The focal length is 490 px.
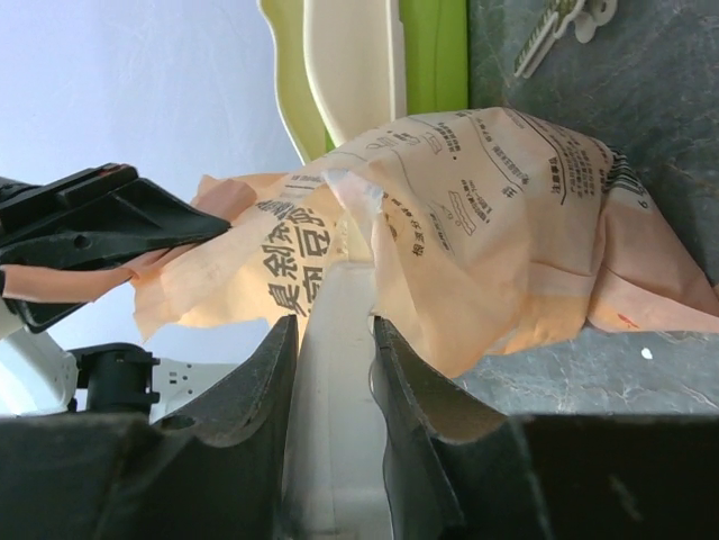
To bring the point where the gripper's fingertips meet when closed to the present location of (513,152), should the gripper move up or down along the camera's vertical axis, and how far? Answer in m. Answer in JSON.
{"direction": "up", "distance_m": 0.071}

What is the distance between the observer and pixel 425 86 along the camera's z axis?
38.2 centimetres

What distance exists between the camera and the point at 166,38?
2.568 feet

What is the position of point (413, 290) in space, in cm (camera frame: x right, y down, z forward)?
(2.0, 0.8, 18.1)

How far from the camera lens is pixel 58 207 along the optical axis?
0.277 meters

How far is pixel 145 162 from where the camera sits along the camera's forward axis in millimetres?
819

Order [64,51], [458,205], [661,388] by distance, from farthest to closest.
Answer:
[64,51], [661,388], [458,205]

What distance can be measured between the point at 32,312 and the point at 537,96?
35.0cm

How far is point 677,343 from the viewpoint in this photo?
0.840 ft

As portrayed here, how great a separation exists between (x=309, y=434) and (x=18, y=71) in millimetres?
885

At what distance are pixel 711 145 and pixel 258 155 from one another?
2.452 ft

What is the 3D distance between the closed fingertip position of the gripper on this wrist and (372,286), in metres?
0.020

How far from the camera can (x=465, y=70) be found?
40.2 cm

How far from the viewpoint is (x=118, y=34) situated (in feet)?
2.498

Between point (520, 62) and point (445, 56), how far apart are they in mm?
68

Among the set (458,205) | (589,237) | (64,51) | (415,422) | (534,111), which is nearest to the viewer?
(415,422)

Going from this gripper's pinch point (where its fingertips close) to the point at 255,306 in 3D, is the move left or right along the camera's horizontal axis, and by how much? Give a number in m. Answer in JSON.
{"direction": "left", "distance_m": 0.041}

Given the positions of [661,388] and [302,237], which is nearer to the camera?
[302,237]

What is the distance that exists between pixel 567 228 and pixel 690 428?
20.1 cm

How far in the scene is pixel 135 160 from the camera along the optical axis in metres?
0.814

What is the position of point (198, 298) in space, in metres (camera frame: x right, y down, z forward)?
(-0.075, 0.013, 0.222)

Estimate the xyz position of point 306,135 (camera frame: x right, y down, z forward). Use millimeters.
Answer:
(-68, -169, 606)

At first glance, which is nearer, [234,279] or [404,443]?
[404,443]

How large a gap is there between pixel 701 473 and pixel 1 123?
0.959 metres

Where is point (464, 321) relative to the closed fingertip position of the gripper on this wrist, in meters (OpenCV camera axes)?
(0.048, 0.002, 0.041)

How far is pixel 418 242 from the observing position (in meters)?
0.186

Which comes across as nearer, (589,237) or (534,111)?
(589,237)
